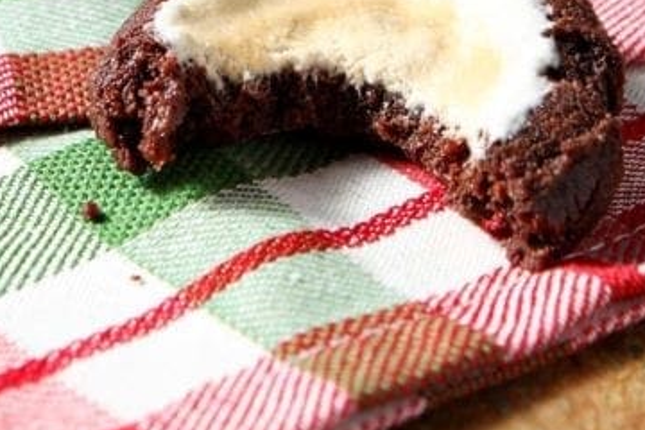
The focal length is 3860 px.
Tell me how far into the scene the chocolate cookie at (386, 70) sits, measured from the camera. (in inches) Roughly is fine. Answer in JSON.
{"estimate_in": 18}
